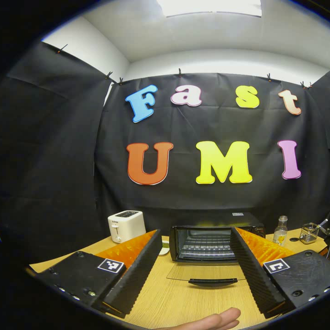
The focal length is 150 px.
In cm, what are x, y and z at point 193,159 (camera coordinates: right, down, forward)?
(16.6, -3.5, 84.3)

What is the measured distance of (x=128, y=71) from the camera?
4.515 feet

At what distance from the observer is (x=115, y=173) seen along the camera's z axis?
3.048ft

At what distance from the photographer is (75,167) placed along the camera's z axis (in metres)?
0.780

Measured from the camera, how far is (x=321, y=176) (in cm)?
52.2

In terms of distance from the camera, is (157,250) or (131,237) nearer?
(157,250)

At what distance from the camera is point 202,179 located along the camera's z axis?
0.801m

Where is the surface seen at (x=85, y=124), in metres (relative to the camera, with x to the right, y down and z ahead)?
(-0.548, -0.301, 0.849)

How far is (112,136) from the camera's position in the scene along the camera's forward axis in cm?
97.3

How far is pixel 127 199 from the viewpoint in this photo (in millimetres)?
889

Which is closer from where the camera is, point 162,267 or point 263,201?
point 162,267

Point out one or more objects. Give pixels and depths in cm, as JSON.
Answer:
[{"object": "oven", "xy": [207, 238], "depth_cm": 57.0}]

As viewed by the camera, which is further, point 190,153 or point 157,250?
point 190,153

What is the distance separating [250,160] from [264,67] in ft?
3.853

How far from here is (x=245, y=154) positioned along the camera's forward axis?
76.0 centimetres

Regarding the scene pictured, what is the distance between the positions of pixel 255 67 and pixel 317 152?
42.26 inches

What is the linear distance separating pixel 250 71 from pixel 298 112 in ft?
2.109

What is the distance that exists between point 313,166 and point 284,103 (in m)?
0.575
